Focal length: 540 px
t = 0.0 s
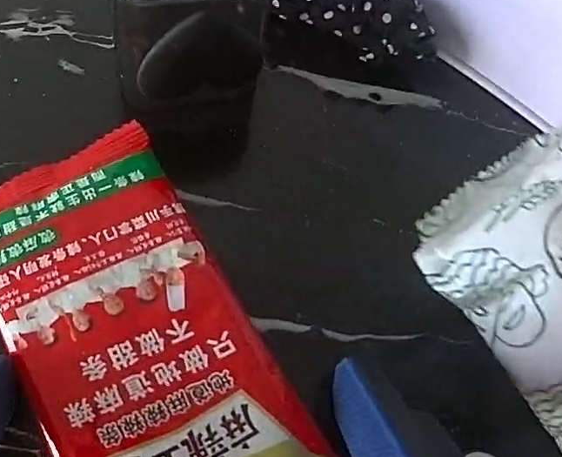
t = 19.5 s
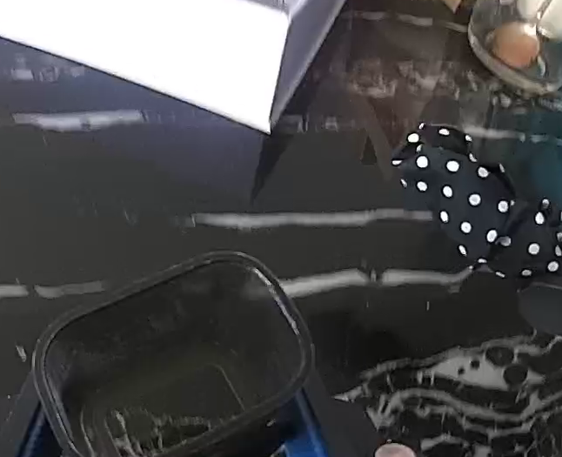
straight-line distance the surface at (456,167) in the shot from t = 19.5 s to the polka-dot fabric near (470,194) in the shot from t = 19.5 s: 0.9 centimetres
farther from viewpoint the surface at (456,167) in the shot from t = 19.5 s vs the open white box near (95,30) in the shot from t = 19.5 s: the open white box near (95,30) in the shot from t = 19.5 s
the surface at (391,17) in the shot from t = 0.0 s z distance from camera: 16.8 centimetres
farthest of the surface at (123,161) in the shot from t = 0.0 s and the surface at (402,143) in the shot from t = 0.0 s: the surface at (402,143) in the shot from t = 0.0 s
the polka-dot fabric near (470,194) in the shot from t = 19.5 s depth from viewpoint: 14.6 centimetres
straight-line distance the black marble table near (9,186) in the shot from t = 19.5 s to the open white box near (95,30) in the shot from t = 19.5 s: 8.8 centimetres
